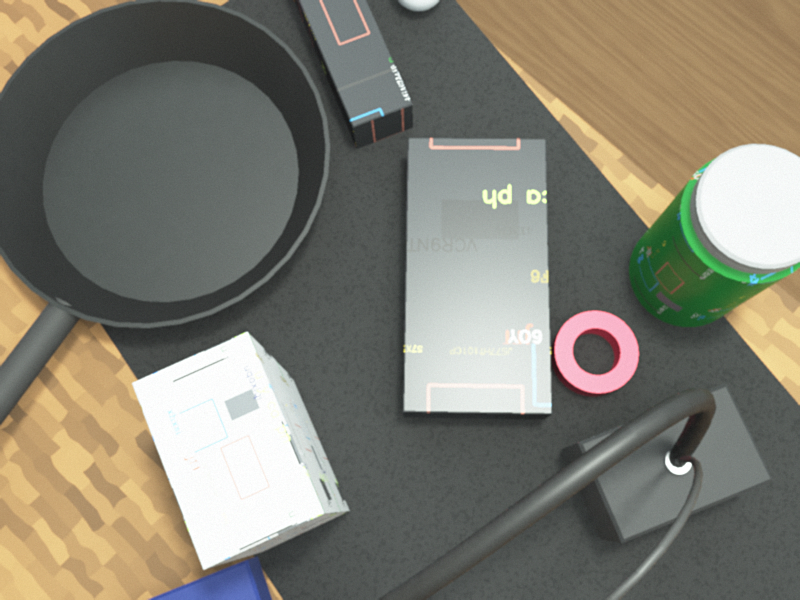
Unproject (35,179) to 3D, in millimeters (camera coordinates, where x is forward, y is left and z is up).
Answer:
(612, 262, 87)

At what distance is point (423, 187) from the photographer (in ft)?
1.886

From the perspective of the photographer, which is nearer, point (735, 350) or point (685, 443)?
point (685, 443)

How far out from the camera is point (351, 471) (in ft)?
1.865

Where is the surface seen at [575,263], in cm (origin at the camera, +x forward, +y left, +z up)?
(59.9, -12.4, 2.6)

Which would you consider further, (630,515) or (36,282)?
(36,282)

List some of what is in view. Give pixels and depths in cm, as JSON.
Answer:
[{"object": "pan", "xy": [152, 170], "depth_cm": 61.8}]

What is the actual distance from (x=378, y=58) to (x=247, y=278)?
0.179 m

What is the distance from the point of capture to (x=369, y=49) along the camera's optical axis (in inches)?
23.56

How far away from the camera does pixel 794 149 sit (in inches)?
58.32

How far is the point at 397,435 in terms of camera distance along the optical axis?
1.881 ft

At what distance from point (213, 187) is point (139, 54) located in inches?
4.64

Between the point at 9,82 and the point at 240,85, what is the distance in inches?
6.24

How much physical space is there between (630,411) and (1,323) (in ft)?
1.444

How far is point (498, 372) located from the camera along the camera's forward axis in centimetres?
54.4

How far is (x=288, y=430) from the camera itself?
1.371ft

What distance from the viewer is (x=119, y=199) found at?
61.3 cm

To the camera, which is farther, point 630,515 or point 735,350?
point 735,350
